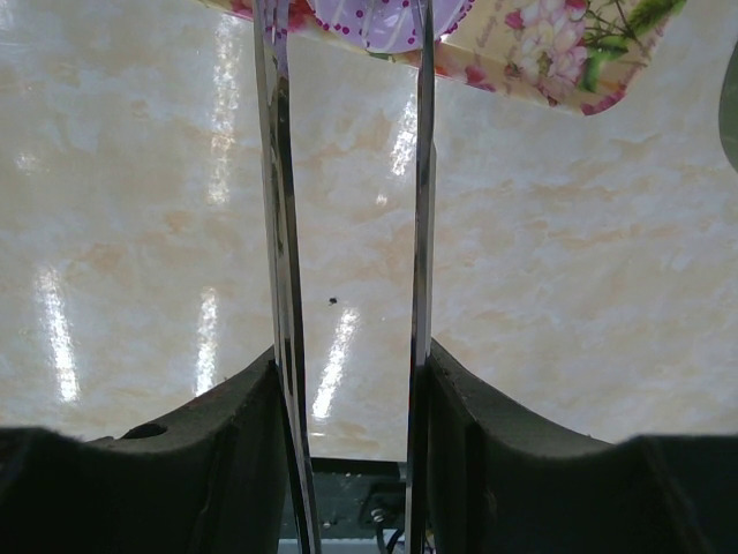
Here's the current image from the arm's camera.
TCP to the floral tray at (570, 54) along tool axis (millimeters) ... 129
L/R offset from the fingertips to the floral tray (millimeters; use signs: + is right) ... 96
